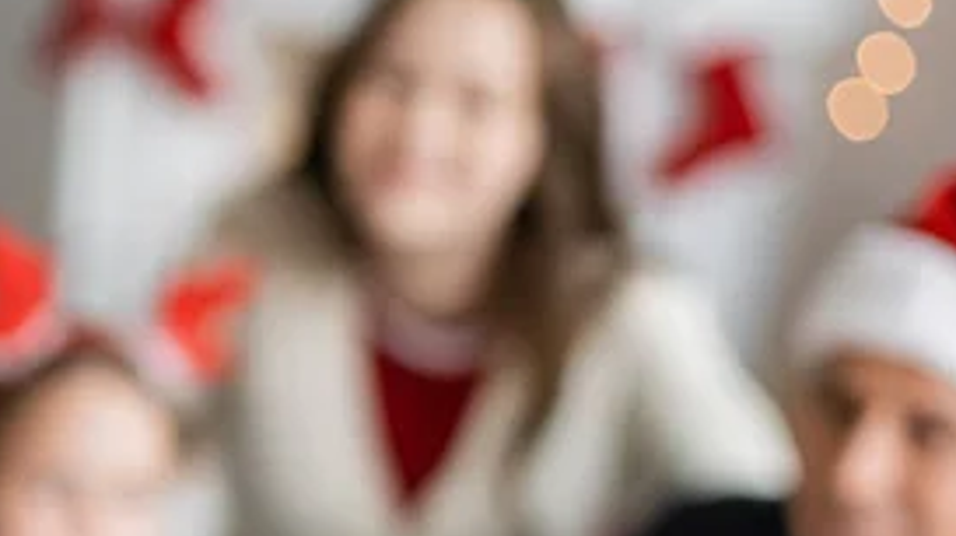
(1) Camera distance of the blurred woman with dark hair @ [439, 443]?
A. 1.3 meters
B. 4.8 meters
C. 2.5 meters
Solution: C
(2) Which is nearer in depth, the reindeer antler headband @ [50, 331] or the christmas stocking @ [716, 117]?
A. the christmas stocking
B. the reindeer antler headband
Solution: B
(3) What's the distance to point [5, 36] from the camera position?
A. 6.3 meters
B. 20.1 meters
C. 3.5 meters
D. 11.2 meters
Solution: C
